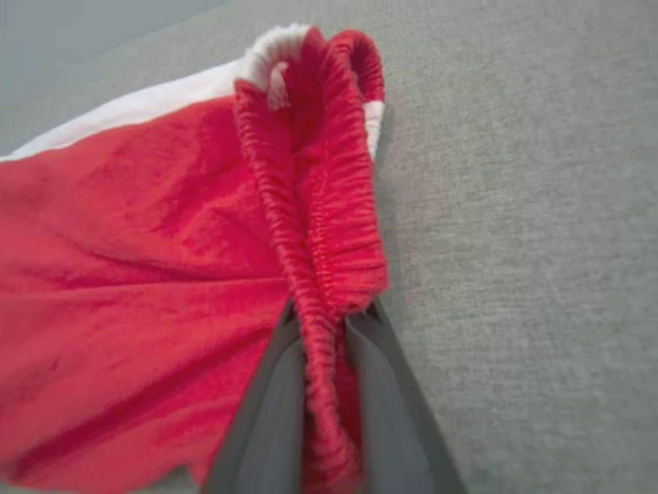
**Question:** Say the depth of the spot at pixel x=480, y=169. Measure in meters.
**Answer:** Looks like 0.11 meters.

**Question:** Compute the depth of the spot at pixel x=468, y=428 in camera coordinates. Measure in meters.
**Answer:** Depth: 0.08 meters.

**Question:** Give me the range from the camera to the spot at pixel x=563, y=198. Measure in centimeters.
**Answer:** I'd estimate 10 centimeters.

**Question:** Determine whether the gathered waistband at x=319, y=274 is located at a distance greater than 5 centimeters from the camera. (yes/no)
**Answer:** yes

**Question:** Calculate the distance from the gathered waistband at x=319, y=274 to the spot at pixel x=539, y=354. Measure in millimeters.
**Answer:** 57 millimeters

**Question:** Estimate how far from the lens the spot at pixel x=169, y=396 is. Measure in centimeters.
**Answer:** 10 centimeters from the camera.

